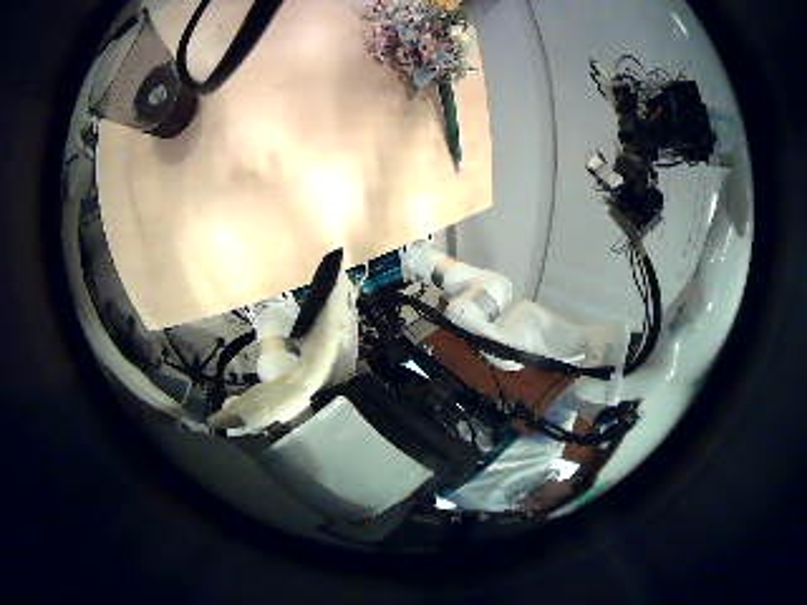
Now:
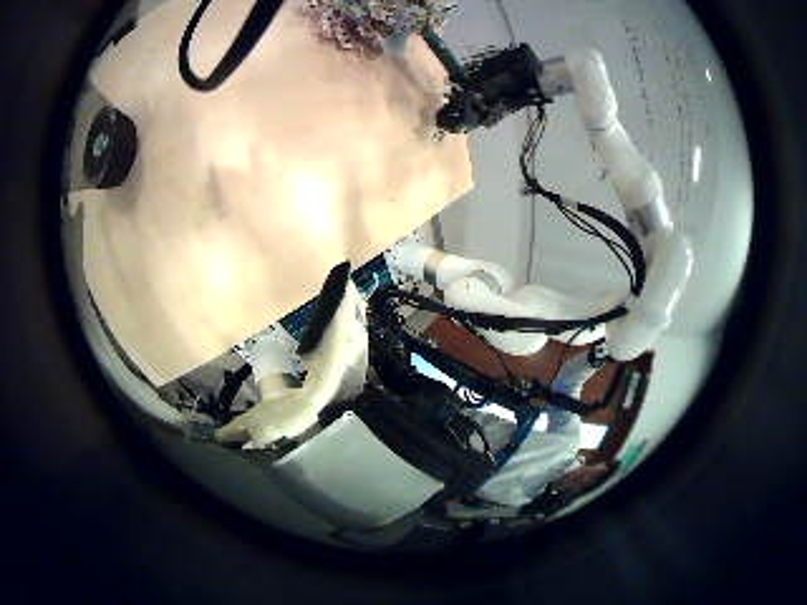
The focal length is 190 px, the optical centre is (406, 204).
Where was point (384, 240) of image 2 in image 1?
[398, 240]
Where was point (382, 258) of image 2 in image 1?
[396, 255]
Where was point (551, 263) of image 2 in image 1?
[552, 293]
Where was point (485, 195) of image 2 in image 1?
[502, 214]
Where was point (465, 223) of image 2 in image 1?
[479, 237]
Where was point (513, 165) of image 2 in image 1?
[535, 192]
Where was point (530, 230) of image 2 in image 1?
[542, 259]
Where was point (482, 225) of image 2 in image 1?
[496, 247]
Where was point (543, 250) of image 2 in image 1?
[551, 281]
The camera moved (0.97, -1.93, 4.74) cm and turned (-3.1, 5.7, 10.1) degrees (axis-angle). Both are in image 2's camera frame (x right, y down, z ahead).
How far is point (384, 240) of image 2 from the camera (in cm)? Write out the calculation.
In image 1: (398, 240)
Lens distortion: small
With the camera's turn undone = (398, 240) rotated by (3.1, -5.7, -10.1) degrees = (385, 232)
Shift in y = 232 - 240 = -8 px, too small to triangulate
Estimated depth ~ 47.0 cm
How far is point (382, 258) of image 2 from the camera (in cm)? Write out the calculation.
In image 1: (396, 255)
Lens distortion: small
With the camera's turn undone = (396, 255) rotated by (3.1, -5.7, -10.1) degrees = (385, 247)
Shift in y = 247 - 258 = -11 px
Pixels from centre = 247 - 204 = 43 px
Depth = (focal length * move down - pixels from centre * move ahead) / shift = (190 * (-1.93) - 43 * 4.74) / (-11) = (-366.7 - 203.82) / (-11) = -570.52 / (-11) = 51.9 cm
